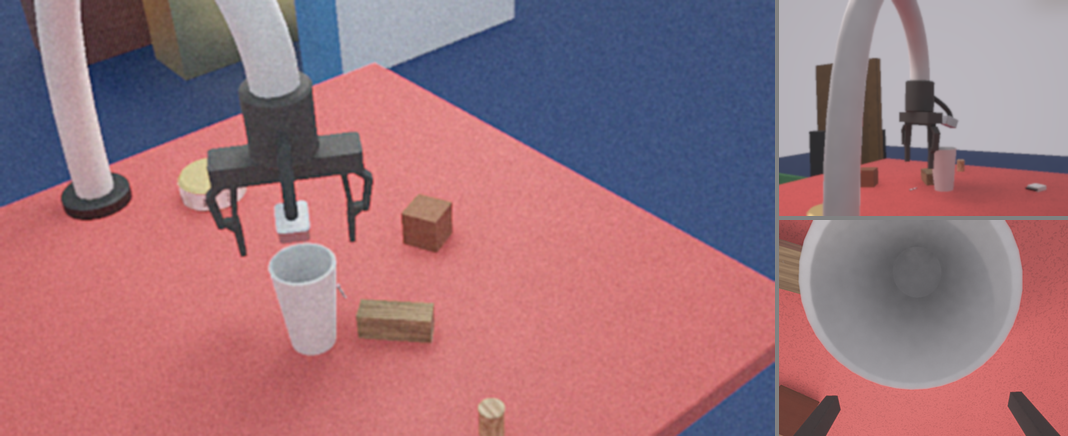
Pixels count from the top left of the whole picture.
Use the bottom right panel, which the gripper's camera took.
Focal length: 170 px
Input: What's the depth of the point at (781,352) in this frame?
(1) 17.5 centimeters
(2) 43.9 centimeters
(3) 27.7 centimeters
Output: (1) 17.5 centimeters
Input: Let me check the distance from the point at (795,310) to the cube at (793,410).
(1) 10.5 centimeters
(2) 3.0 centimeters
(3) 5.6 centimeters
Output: (1) 10.5 centimeters
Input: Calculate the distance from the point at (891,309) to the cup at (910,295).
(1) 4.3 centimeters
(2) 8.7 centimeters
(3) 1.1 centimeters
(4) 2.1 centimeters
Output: (1) 4.3 centimeters
